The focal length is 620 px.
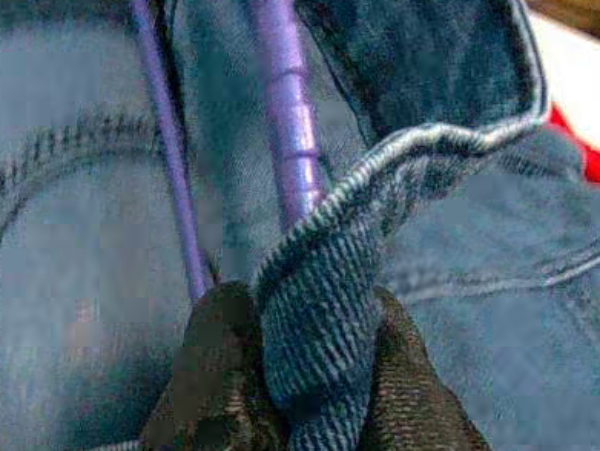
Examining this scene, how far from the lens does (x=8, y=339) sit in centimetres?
13.2

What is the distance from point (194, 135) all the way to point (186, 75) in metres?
0.015

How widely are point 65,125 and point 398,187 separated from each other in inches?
4.16

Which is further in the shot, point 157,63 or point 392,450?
point 157,63

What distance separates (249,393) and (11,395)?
0.293 feet

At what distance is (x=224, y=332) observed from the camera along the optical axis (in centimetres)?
6.8

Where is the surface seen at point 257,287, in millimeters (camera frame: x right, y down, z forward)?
(-5, 6, 65)

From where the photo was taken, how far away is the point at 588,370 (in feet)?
0.582

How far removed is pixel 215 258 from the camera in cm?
13.5

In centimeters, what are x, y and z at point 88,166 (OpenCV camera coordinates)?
(-5.0, -1.4, 14.2)

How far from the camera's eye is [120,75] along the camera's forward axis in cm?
15.3

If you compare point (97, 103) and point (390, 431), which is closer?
point (390, 431)

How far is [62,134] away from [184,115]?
0.097ft

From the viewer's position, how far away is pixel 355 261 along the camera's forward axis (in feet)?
0.201

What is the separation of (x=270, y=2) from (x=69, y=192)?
0.227ft

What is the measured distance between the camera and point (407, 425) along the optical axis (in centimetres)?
6.1

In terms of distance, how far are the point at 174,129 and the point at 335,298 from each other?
0.097m

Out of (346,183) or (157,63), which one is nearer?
(346,183)

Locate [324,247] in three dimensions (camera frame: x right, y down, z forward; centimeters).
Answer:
(0.2, 0.2, 6.0)

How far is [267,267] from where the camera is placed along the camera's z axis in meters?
0.062

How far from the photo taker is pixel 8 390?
0.127 meters
